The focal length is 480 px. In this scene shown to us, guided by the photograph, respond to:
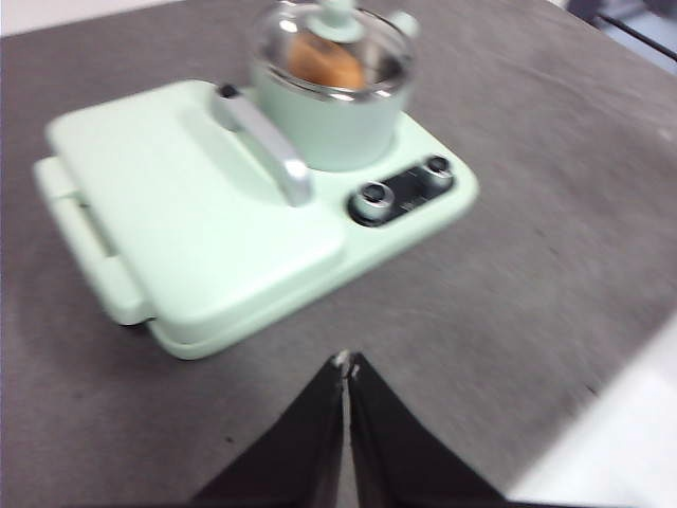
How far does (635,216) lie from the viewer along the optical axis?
0.589 meters

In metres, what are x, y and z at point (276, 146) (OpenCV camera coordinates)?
(-0.056, -0.087, 0.388)

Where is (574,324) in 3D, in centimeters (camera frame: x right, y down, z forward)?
(22.6, 6.9, 47.9)

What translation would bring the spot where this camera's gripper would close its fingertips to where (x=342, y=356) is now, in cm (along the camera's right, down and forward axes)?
(-0.5, 6.0, 29.8)

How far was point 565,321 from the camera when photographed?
1.575ft

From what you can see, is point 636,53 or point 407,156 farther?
point 636,53

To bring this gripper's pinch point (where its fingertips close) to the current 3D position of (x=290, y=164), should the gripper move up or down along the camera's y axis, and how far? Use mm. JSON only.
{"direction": "up", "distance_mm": 101}

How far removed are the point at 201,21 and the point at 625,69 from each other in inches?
27.13

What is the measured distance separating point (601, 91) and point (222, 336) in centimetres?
70.3

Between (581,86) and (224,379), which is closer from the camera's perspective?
(224,379)

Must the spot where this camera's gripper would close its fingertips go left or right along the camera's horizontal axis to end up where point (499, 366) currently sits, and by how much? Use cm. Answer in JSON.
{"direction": "right", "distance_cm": 13.9}

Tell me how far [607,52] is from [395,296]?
2.211 ft

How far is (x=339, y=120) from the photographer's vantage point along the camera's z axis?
0.430m

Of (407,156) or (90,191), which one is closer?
(90,191)

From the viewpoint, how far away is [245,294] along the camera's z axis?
35.0 centimetres

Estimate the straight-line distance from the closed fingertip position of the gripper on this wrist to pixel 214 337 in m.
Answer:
0.258

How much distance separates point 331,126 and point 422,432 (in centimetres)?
38.2

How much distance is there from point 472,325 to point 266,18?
354 millimetres

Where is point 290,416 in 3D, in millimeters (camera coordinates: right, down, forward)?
(-10, 30, 90)

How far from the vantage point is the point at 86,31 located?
658mm

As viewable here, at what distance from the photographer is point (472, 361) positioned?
43.9 cm

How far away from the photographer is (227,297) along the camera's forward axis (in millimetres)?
345

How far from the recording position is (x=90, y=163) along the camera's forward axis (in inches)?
15.71

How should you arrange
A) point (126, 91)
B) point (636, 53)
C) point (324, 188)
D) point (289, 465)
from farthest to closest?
1. point (636, 53)
2. point (126, 91)
3. point (324, 188)
4. point (289, 465)

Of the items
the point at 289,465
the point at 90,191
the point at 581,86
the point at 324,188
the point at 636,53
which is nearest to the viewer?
the point at 289,465

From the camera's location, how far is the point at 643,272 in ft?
1.752
